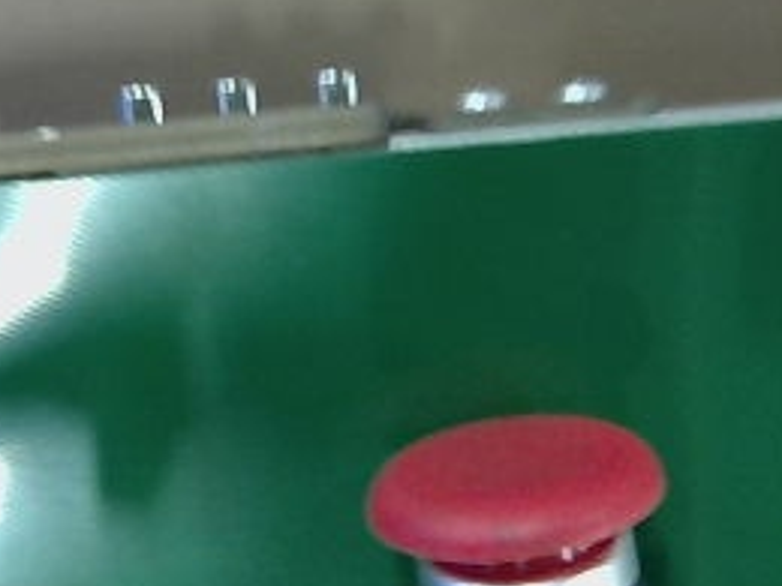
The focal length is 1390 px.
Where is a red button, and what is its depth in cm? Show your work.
Location: (533, 491)
Edges: (371, 491), (663, 491)
Apparent span = 663 - 371 = 292 px
Actual span ≈ 4.3 cm
Depth = focal length × actual span / apparent span = 1390 × 4.3 / 292 = 20.5 cm
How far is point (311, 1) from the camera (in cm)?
26.6
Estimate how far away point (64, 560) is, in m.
0.207
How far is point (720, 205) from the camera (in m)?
0.203
